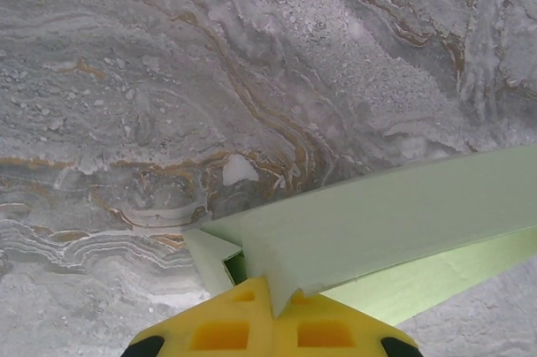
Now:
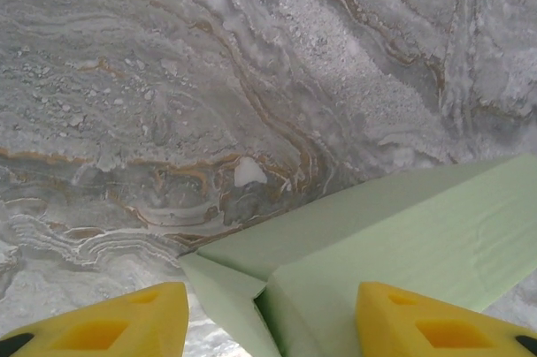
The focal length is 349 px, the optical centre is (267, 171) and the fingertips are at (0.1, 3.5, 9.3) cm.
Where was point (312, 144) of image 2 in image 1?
[309, 138]
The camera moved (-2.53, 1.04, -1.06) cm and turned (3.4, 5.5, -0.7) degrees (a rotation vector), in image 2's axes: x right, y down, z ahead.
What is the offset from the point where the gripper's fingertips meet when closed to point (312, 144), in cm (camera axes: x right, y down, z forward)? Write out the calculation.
Match in image 1: (309, 138)
Lens distortion: small
With the camera's turn undone = (309, 138) rotated by (-3.4, -5.5, 0.7) degrees = (275, 159)
Shift in x = 275 - 312 = -37 px
Pixels from centre = 275 - 267 = 8 px
Depth = (focal length * move right - pixels from centre * move ahead) / shift = (349 * (-2.53) - 8 * (-1.06)) / (-37) = (-882.97 - (-8.48)) / (-37) = -874.49 / (-37) = 23.6 cm
Right of the camera = (x - centre x) * depth / focal length = (312 - 267) * 23.6 / 349 = 3.0 cm
Down from the camera = (y - centre y) * depth / focal length = (144 - 171) * 23.6 / 349 = -1.8 cm
Offset = (right, down, depth) - fingertips = (3.0, -1.8, 23.6) - (0.1, 3.5, 9.3) = (2.9, -5.3, 14.3) cm
Between the fingers? no
